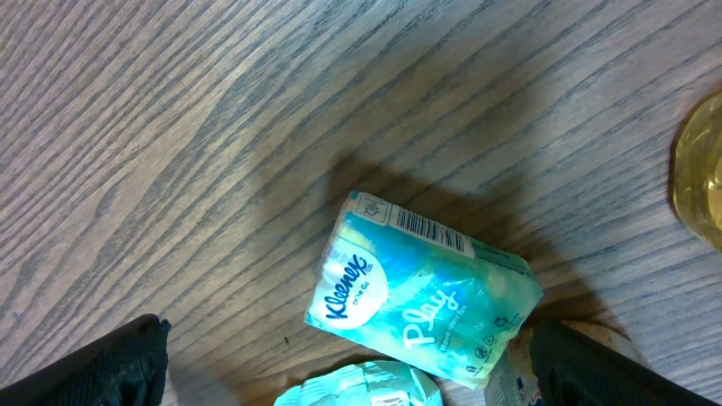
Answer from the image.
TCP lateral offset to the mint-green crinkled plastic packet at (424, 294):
right 0.9in
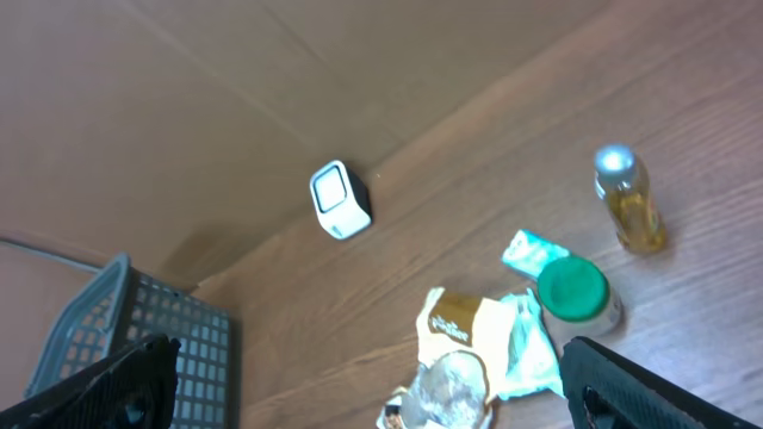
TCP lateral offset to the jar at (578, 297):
right 7.8in
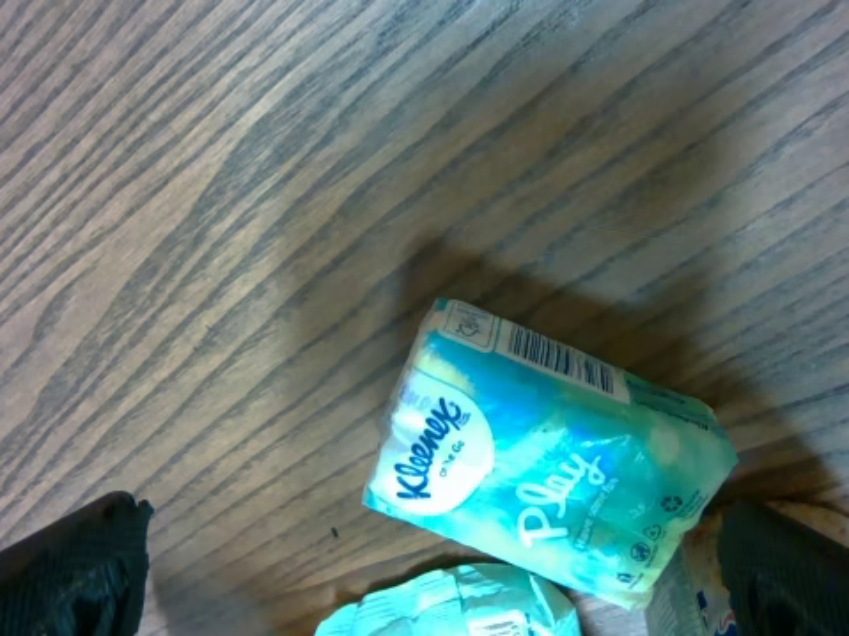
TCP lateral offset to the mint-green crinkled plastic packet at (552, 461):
right 0.9in
